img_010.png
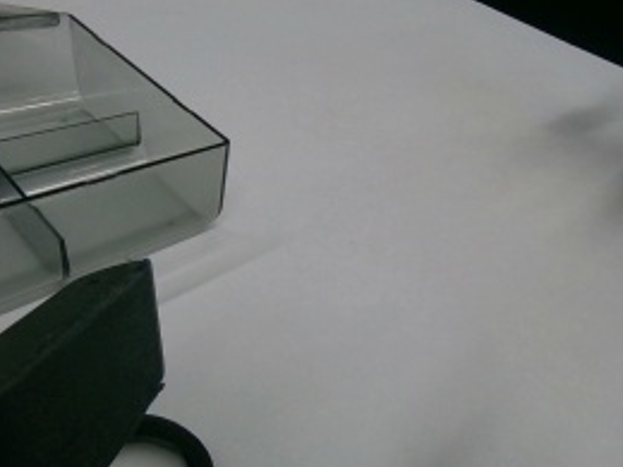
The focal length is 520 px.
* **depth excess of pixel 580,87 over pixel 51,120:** 7.1 inches
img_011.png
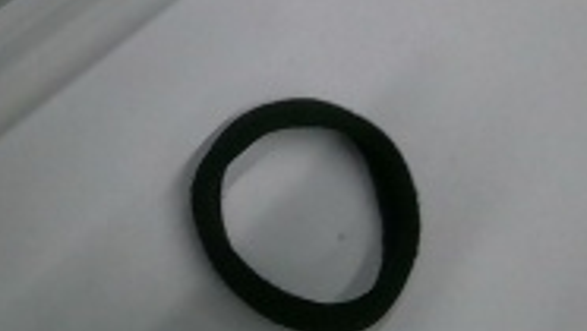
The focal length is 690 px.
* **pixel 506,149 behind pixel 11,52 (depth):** 1.1 inches
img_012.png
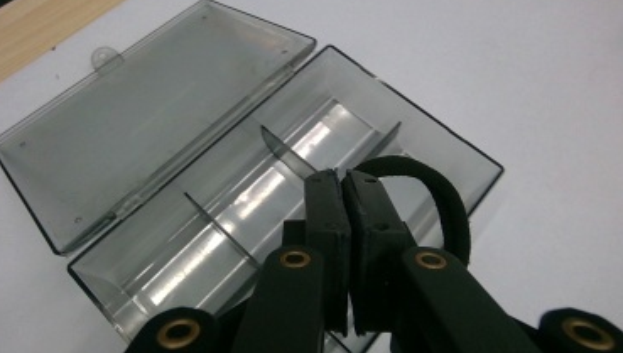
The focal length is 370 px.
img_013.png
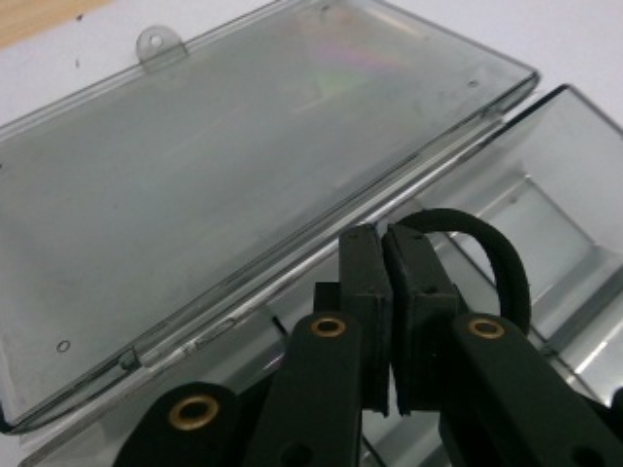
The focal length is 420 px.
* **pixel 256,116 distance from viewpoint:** 6.9 inches
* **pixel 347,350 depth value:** 2.6 inches
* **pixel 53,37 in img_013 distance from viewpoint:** 7.8 inches
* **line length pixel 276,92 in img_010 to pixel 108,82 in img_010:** 4.5 inches
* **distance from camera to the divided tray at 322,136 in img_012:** 9.6 inches
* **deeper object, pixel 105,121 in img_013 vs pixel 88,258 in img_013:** pixel 105,121 in img_013
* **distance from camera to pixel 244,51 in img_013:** 7.5 inches
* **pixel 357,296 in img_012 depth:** 3.2 inches
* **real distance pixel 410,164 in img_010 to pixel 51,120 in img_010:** 7.2 inches
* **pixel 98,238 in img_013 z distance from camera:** 6.0 inches
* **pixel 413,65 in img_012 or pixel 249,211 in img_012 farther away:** pixel 413,65 in img_012
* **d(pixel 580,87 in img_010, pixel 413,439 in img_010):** 15.5 inches
